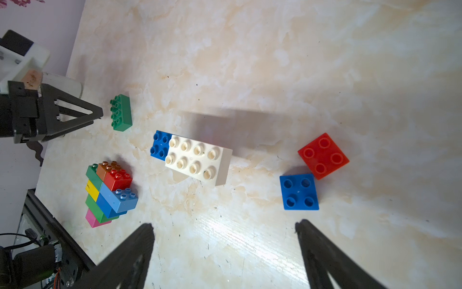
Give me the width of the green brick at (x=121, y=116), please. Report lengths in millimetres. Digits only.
38

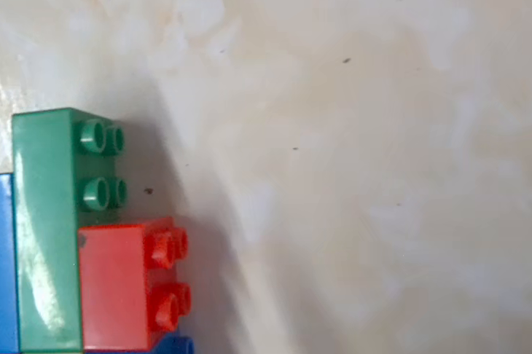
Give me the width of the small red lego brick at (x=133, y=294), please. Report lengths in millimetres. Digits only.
32

